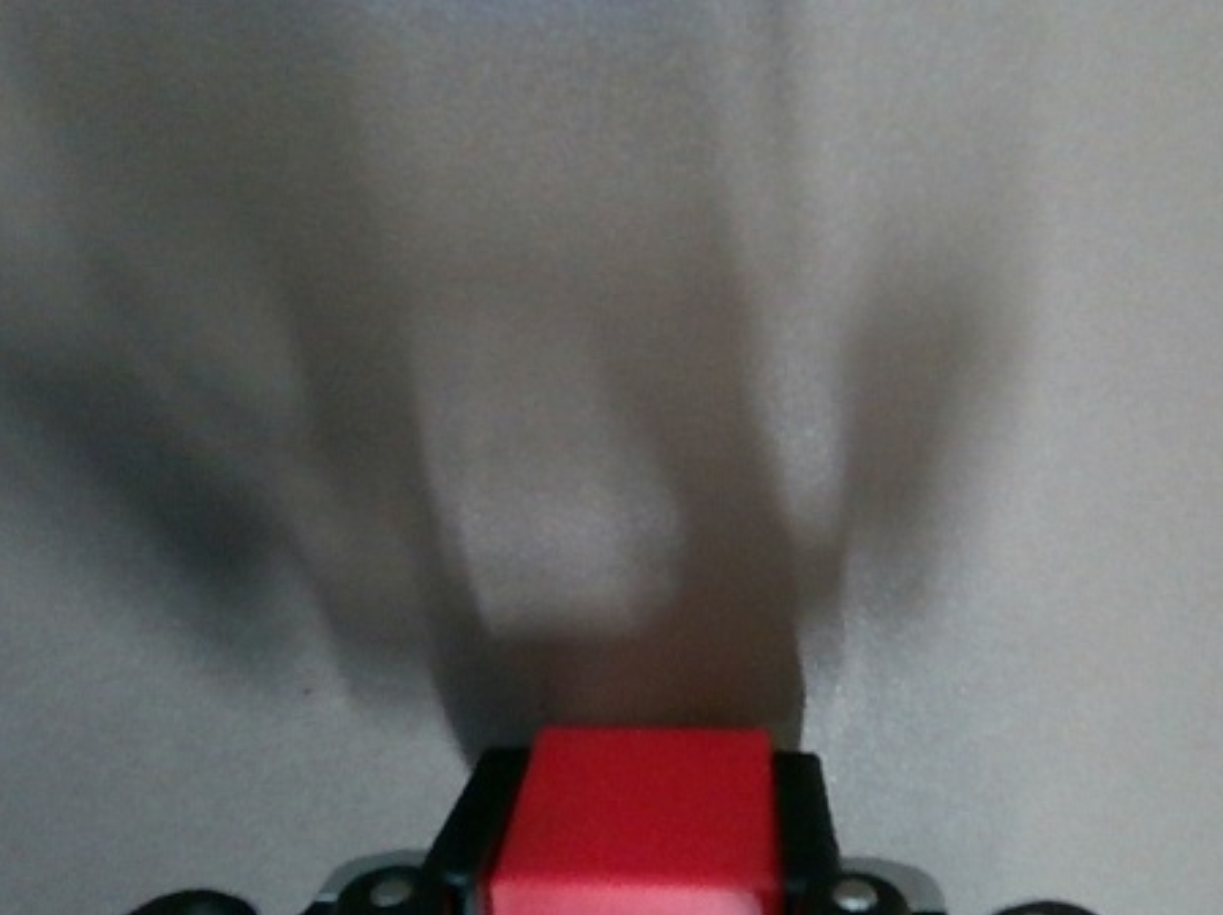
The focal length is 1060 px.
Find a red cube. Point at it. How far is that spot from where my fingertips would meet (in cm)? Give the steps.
Where the fingertips would meet: at (650, 857), depth ≈ 16.4 cm
Red cube: at (638, 897), depth ≈ 12.1 cm
Ahead = object depth − fingertip depth = 12.1 − 16.4 = -4.3 cm
Right of the fingertips ≈ 0.1 cm
Down from the fingertips ≈ -1.2 cm
Total distance = √(ahead² + right² + down²) = √((-4.3)² + 0.1² + (-1.2)²) = 4.5 cm
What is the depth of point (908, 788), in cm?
16.1
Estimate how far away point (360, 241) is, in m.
0.12
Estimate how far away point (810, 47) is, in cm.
12.0
